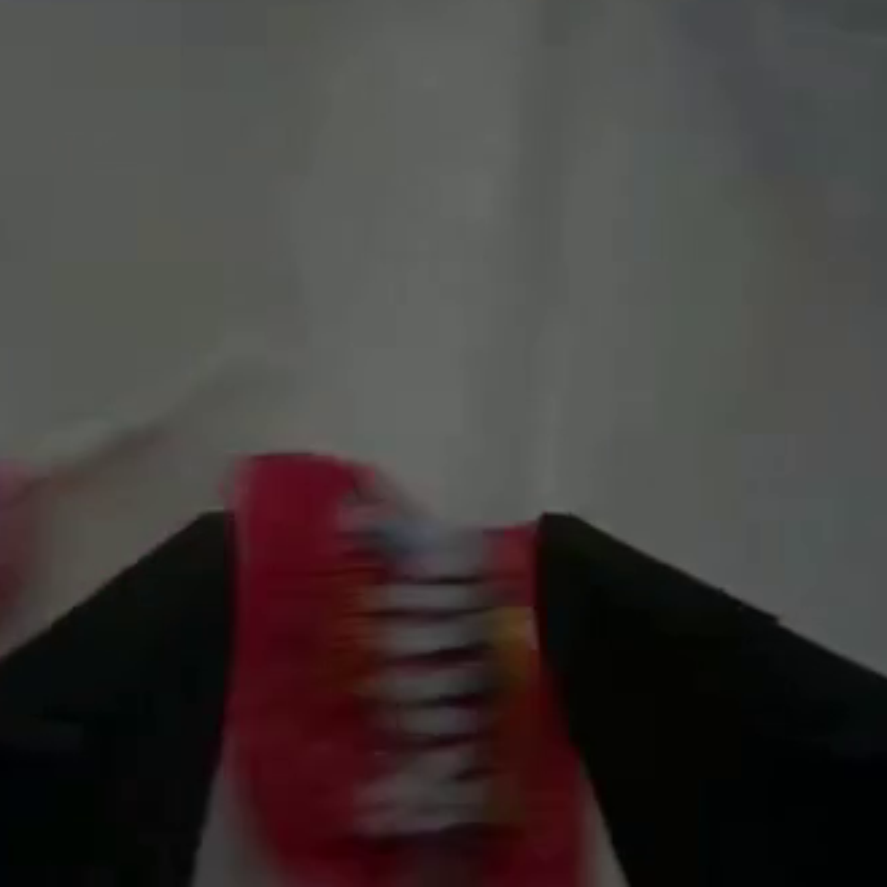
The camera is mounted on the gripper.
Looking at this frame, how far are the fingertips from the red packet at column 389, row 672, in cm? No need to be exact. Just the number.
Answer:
2
